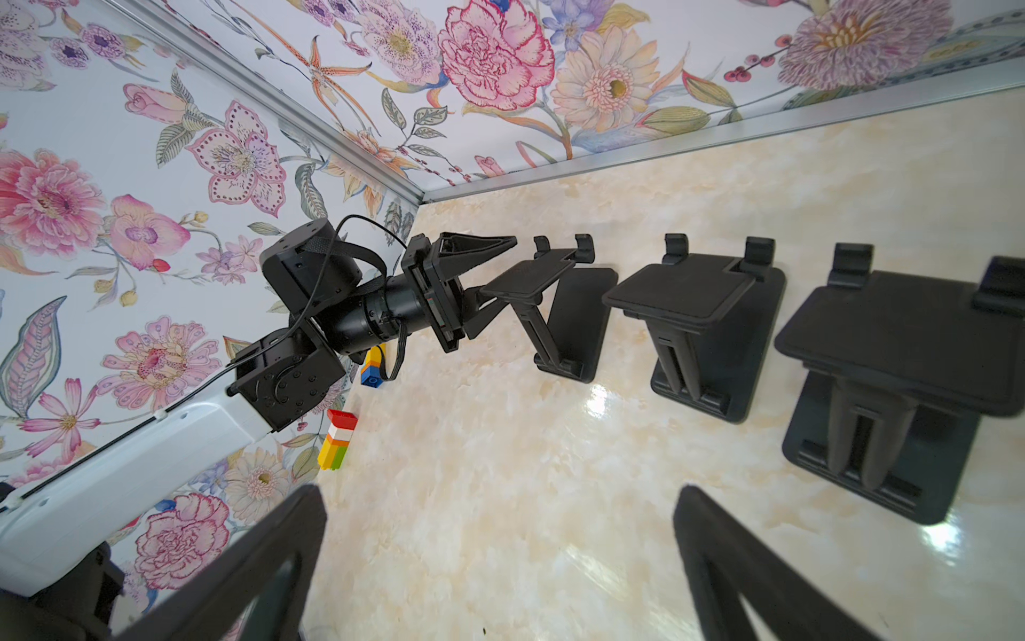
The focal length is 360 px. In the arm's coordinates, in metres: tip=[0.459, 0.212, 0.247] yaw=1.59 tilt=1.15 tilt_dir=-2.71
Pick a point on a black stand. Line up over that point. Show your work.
Black stand: pixel (706, 301)
Going straight down, the gripper lands at: (732, 527)
Error right in the picture ≈ 0.042 m, ignoring height (the point only appears left of the landing spot because of the viewpoint)
Error up in the picture ≈ 0.100 m
Picture right, in the arm's axes = (cos(yaw), sin(yaw)) = (cos(1.59), sin(1.59)) = (-0.019, 1.000)
Picture up, in the arm's axes = (-sin(yaw), cos(yaw)) = (-1.000, -0.019)
Move = error right × picture right + error up × picture up = 0.042 × (-0.019, 1.000) + 0.100 × (-1.000, -0.019) = (-0.101, 0.040) m
New position = tip + move = (0.459, 0.212) + (-0.101, 0.040) = (0.358, 0.252) m
Length of the move = √((-0.101)² + 0.040²) = 0.109 m
Lined up to begin with (within 0.02 m)? 0.109 ≥ 0.02, so no
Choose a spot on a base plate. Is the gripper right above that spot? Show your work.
Base plate: pixel (916, 490)
Going straight down, the gripper lands at: (732, 527)
Error right in the picture ≈ 0.094 m
Error up in the picture ≈ 0.015 m
Picture right, in the arm's axes = (cos(yaw), sin(yaw)) = (cos(1.59), sin(1.59)) = (-0.019, 1.000)
Picture up, in the arm's axes = (-sin(yaw), cos(yaw)) = (-1.000, -0.019)
Move = error right × picture right + error up × picture up = 0.094 × (-0.019, 1.000) + 0.015 × (-1.000, -0.019) = (-0.017, 0.094) m
New position = tip + move = (0.459, 0.212) + (-0.017, 0.094) = (0.442, 0.306) m
Length of the move = √((-0.017)² + 0.094²) = 0.096 m
Lined up (within 0.02 m)? 0.096 ≥ 0.02, so no
